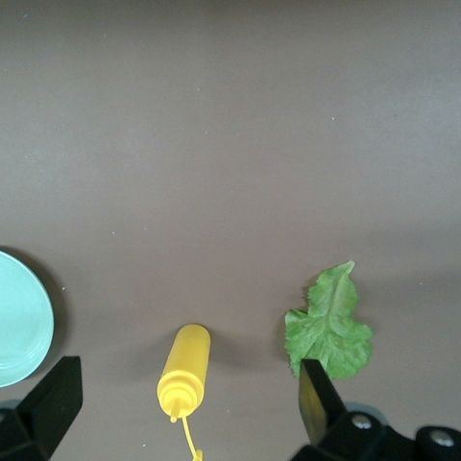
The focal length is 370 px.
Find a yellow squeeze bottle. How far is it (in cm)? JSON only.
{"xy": [181, 388], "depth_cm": 36.1}
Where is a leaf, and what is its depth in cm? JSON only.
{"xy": [324, 333], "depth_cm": 48.6}
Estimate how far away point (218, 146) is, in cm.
47.1
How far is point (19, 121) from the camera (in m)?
0.477
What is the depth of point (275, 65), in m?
0.454
